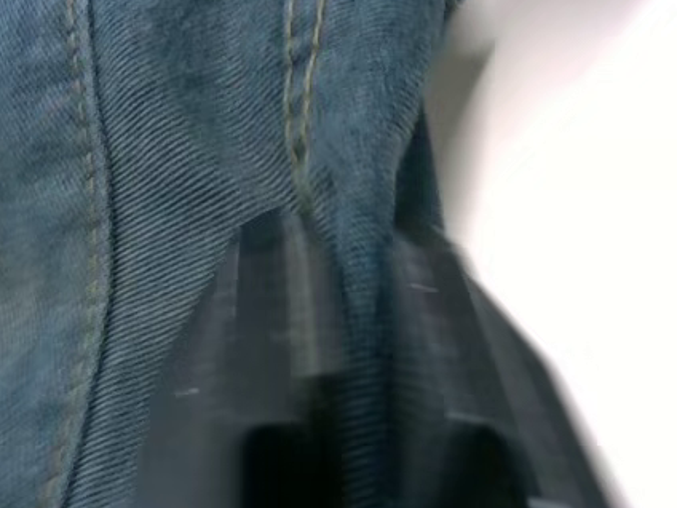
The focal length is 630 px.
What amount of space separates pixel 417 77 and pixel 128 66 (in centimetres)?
4.9

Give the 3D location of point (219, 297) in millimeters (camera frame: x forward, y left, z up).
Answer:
(71, 14, -5)

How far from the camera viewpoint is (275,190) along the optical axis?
96mm

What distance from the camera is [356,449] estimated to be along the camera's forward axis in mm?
75

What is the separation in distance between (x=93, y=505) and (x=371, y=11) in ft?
0.276

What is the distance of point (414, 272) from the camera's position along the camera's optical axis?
73 millimetres

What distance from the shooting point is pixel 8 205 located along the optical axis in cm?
10.7

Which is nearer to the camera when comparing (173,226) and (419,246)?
(419,246)

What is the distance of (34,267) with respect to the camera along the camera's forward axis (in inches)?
4.11

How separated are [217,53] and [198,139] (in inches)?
0.63

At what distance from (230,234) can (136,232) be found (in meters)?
0.016

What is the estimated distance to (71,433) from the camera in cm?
8.9

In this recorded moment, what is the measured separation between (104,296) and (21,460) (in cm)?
2.6

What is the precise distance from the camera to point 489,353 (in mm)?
67

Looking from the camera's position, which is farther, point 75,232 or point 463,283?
point 75,232

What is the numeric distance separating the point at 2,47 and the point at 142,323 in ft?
0.200

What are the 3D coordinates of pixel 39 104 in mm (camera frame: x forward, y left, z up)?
(105, 53, 26)

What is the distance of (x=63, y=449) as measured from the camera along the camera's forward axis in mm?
89

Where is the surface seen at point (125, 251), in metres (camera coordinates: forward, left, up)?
(0.098, 0.034, 0.000)

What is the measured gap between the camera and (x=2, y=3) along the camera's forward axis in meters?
0.112
